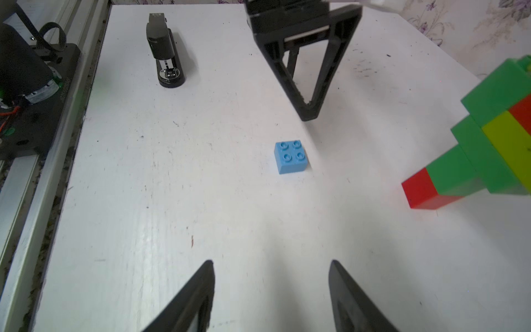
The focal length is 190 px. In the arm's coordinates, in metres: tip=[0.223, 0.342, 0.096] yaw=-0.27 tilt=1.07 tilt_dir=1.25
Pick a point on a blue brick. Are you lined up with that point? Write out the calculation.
Blue brick: pixel (291, 156)
Spot straight below the gripper: (258, 284)
Gap right in the picture ≈ 0.034 m
Gap up in the picture ≈ 0.120 m
Picture right, in the arm's axes = (cos(yaw), sin(yaw)) = (cos(-0.27), sin(-0.27)) = (0.964, -0.267)
Picture up, in the arm's axes = (-sin(yaw), cos(yaw)) = (0.267, 0.964)
Move = gap right × picture right + gap up × picture up = 0.034 × (0.964, -0.267) + 0.120 × (0.267, 0.964) = (0.065, 0.107) m
New position = tip + move = (0.223, 0.342) + (0.065, 0.107) = (0.288, 0.449) m
Distance to move = √(0.065² + 0.107²) = 0.125 m
Lined up (within 0.02 m)? 0.125 ≥ 0.02, so no
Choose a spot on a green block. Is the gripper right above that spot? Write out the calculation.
Green block: pixel (488, 149)
Spot straight below the gripper: (258, 284)
Gap right in the picture ≈ 0.178 m
Gap up in the picture ≈ 0.085 m
Picture right, in the arm's axes = (cos(yaw), sin(yaw)) = (cos(-0.27), sin(-0.27)) = (0.964, -0.267)
Picture up, in the arm's axes = (-sin(yaw), cos(yaw)) = (0.267, 0.964)
Move = gap right × picture right + gap up × picture up = 0.178 × (0.964, -0.267) + 0.085 × (0.267, 0.964) = (0.194, 0.034) m
New position = tip + move = (0.223, 0.342) + (0.194, 0.034) = (0.417, 0.376) m
Distance to move = √(0.194² + 0.034²) = 0.197 m
Lined up (within 0.02 m)? 0.197 ≥ 0.02, so no
